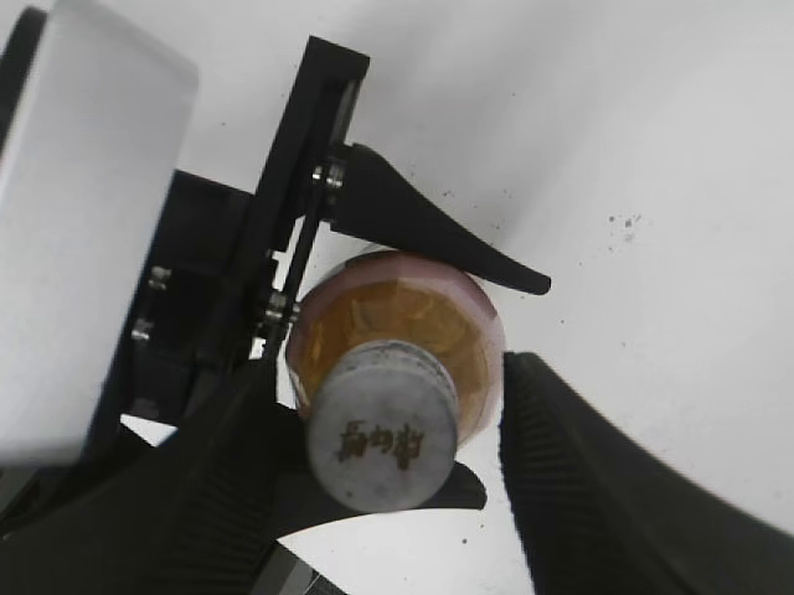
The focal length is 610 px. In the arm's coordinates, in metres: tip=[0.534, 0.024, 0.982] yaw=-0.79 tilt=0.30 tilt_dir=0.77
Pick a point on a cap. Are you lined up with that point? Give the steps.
Cap: pixel (380, 441)
Going straight down, the gripper lands at: (393, 402)
Offset right in the picture ≈ -0.003 m
Offset up in the picture ≈ -0.007 m
Picture right, in the arm's axes = (cos(yaw), sin(yaw)) = (cos(-0.79), sin(-0.79)) = (0.704, -0.710)
Picture up, in the arm's axes = (-sin(yaw), cos(yaw)) = (0.710, 0.704)
Move = offset right × picture right + offset up × picture up = -0.003 × (0.704, -0.710) + (-0.007) × (0.710, 0.704) = (-0.007, -0.003) m
Target = tip + move = (0.534, 0.024) + (-0.007, -0.003) = (0.527, 0.021) m
Distance to move = √((-0.007)² + (-0.003)²) = 0.008 m
Lined up (within 0.02 m)? 0.008 < 0.02, so yes
